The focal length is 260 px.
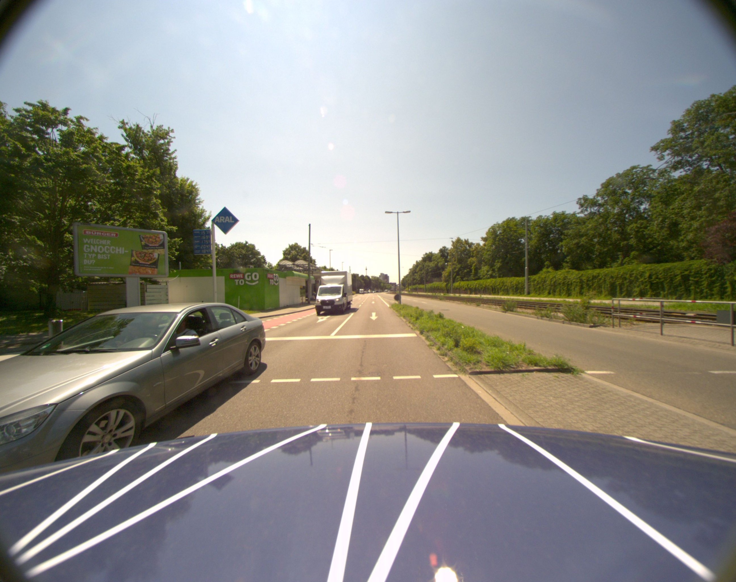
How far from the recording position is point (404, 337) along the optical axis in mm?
8963

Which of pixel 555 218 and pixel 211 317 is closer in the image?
pixel 211 317

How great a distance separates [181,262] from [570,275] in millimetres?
47946

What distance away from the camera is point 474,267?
5864 cm

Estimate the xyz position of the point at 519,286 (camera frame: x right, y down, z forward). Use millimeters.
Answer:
(21827, -1068, 37659)

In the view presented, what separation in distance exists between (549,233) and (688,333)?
134 ft

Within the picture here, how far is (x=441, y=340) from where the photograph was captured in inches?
282

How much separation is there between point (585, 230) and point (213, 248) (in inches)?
1569

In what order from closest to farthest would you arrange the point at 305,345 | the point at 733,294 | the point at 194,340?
the point at 194,340
the point at 305,345
the point at 733,294

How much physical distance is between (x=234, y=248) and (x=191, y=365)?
67.1 meters

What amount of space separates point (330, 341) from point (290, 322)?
7.47m

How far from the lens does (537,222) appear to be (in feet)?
143

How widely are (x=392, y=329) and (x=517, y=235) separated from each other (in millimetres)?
48899

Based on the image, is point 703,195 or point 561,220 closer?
point 703,195

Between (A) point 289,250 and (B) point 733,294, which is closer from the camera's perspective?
(B) point 733,294

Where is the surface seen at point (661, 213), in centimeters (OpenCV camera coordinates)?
(2663, -729, 2358)

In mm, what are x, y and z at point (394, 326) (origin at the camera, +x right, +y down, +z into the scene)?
(1126, 1468, 11504)

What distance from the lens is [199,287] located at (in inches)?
907

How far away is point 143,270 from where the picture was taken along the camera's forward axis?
15.4 m

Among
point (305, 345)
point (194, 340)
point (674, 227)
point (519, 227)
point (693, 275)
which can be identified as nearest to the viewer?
point (194, 340)

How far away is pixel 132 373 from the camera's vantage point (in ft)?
8.58

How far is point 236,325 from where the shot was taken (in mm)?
4935

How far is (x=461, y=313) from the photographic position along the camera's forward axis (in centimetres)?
1655
